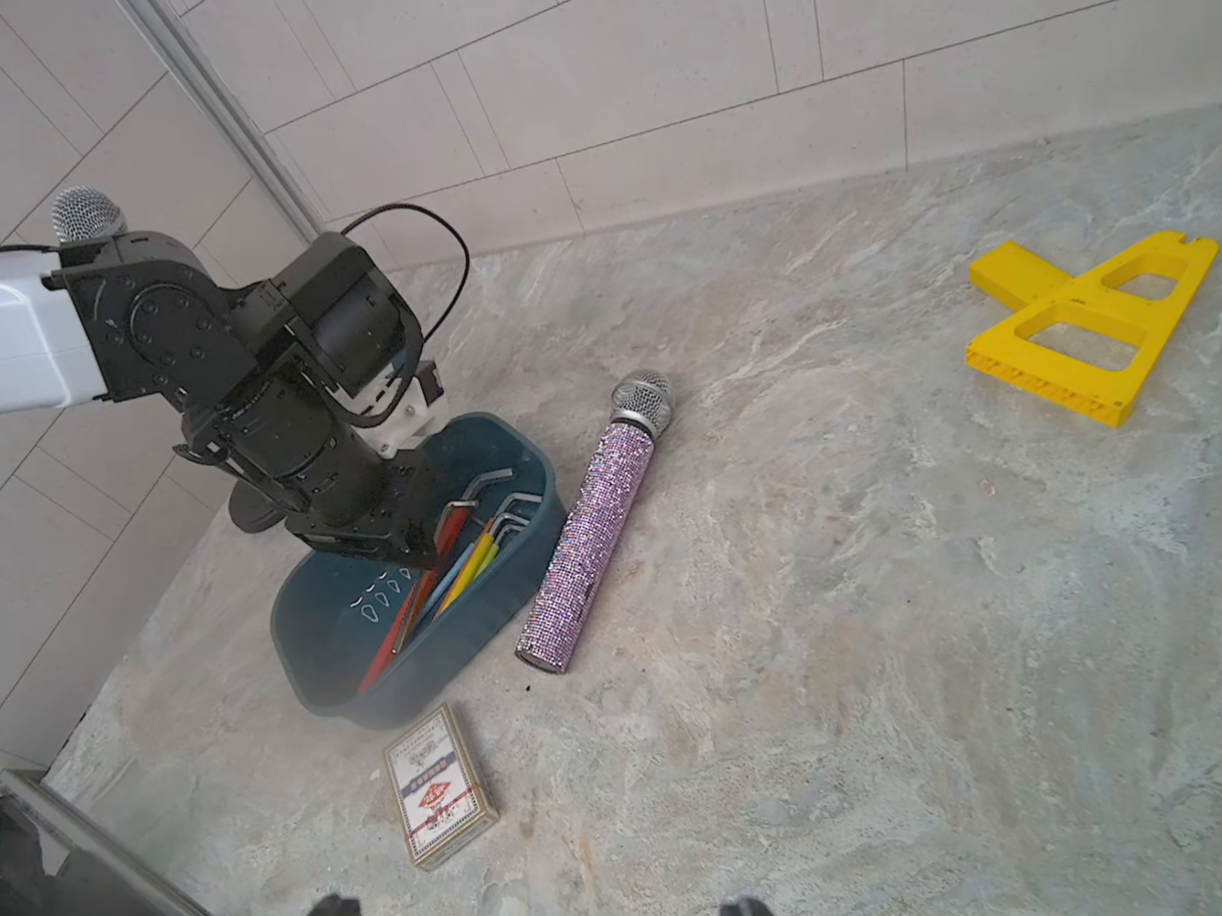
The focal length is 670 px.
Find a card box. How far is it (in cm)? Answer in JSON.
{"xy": [440, 785], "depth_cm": 44.9}
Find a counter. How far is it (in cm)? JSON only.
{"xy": [1061, 738], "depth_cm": 32.3}
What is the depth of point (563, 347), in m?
0.66
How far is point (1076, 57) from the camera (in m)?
0.49
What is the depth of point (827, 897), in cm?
33.3
